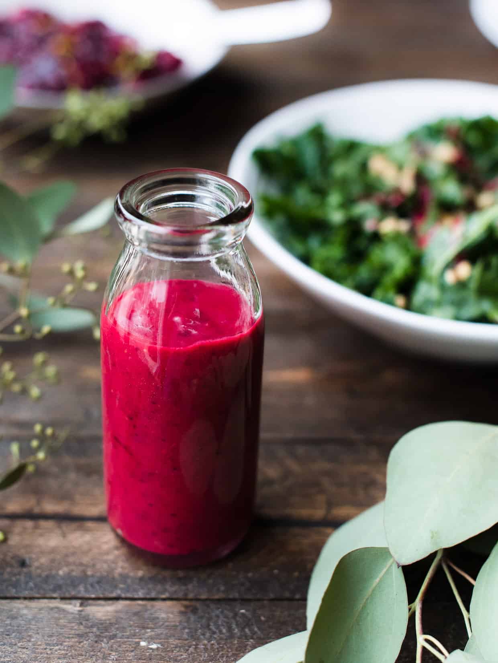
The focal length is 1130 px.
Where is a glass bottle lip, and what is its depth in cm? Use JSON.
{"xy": [175, 182], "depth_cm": 38.5}
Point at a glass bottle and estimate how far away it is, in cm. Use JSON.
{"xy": [180, 367], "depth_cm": 37.1}
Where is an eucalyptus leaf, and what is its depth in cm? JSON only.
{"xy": [339, 548], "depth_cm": 40.6}
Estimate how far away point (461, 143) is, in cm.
59.7
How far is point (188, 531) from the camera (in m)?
0.408
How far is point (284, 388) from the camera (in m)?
0.505
